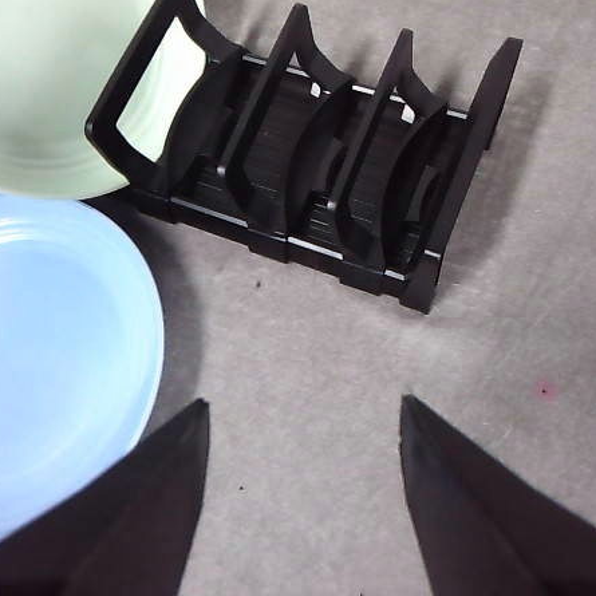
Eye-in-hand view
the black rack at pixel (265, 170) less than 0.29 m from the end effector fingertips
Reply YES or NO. YES.
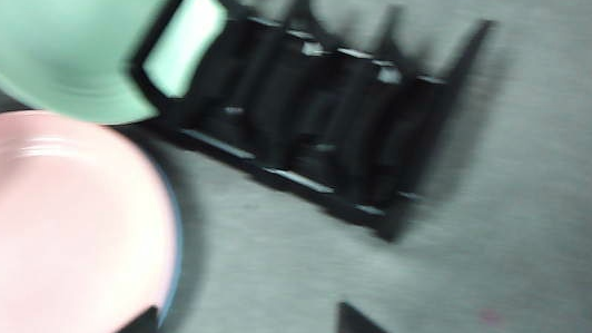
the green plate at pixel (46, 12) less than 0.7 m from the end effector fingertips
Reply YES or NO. YES.
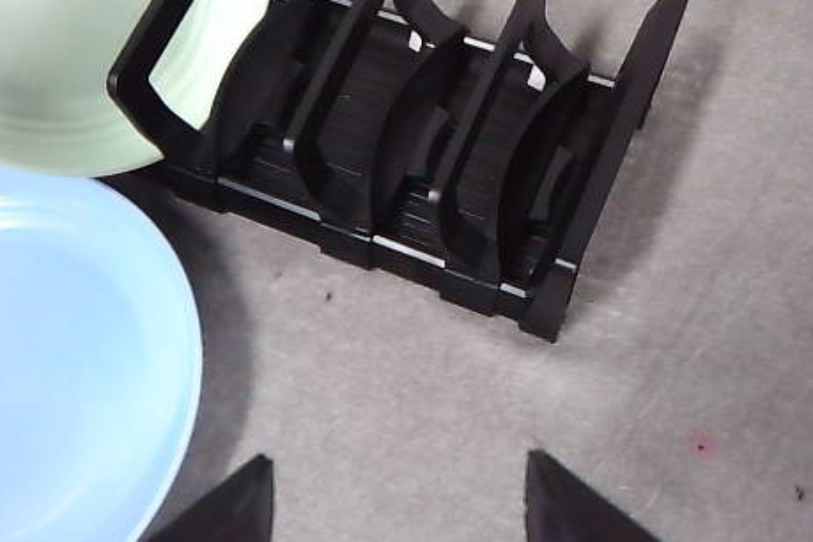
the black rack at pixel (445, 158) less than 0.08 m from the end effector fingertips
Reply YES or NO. NO.
